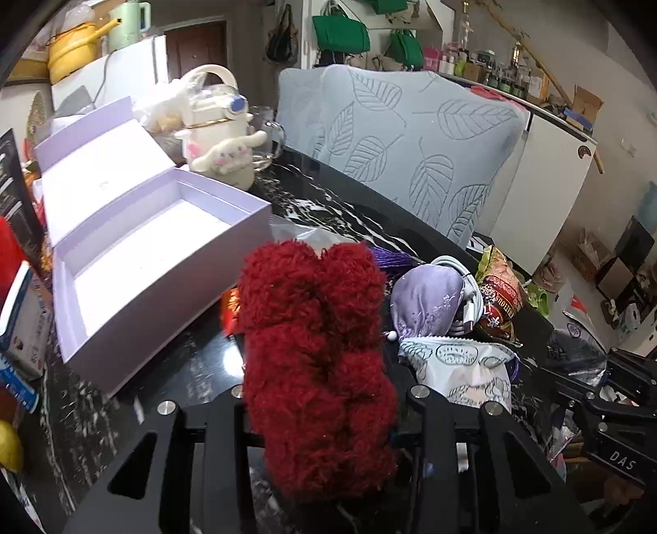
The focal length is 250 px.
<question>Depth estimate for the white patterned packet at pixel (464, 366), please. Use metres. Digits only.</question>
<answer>0.122</answer>
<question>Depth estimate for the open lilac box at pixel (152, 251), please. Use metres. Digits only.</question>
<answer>0.252</answer>
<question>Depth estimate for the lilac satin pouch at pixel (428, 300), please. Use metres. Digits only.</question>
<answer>0.161</answer>
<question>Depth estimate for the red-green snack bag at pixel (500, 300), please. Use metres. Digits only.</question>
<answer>0.164</answer>
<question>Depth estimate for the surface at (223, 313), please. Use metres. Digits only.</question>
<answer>0.175</answer>
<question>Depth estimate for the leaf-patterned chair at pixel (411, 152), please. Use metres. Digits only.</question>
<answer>0.418</answer>
